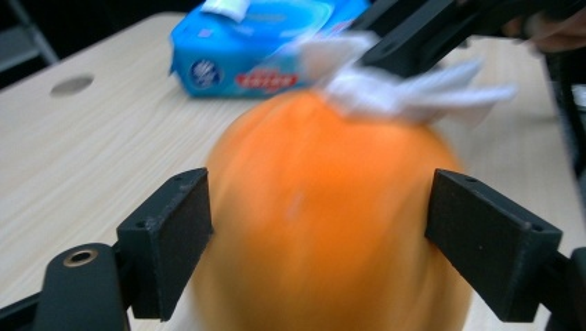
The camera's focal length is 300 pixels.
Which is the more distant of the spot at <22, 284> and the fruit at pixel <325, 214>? Probably the spot at <22, 284>.
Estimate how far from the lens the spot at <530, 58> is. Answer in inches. It's 12.9 in away.
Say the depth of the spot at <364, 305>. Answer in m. I'd estimate 0.075 m.
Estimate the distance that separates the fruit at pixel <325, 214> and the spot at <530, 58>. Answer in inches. ~14.9 in
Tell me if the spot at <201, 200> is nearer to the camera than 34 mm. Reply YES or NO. NO
